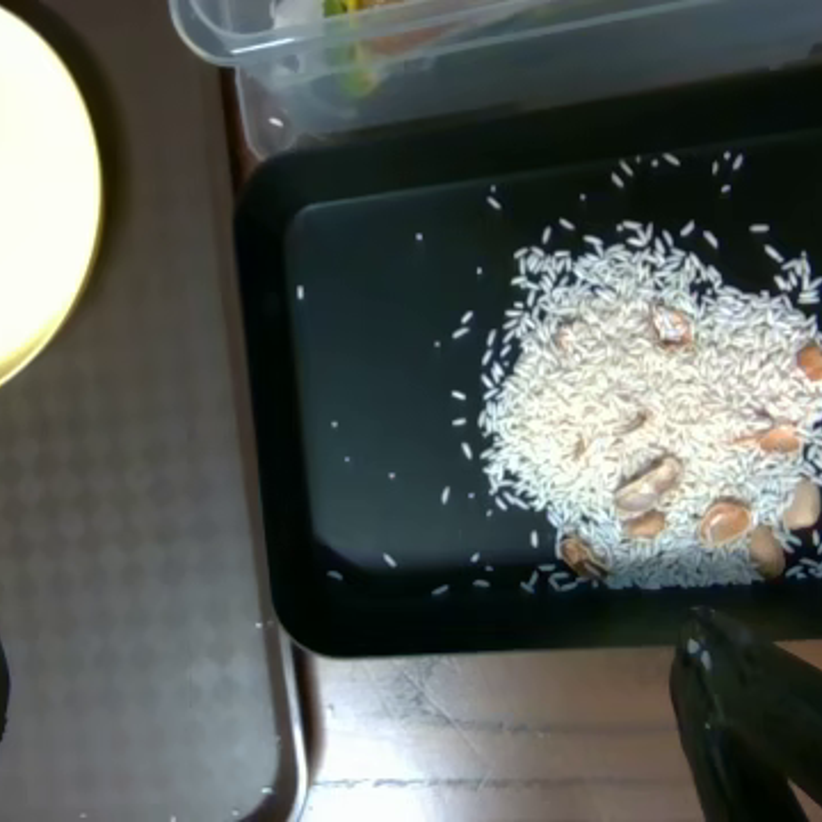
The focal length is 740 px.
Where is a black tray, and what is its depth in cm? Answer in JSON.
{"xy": [355, 220], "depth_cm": 30.2}
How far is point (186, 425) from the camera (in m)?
0.317
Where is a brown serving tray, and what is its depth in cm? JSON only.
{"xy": [44, 510], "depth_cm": 33.0}
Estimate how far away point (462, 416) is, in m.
0.295
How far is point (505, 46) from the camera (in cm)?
23.4
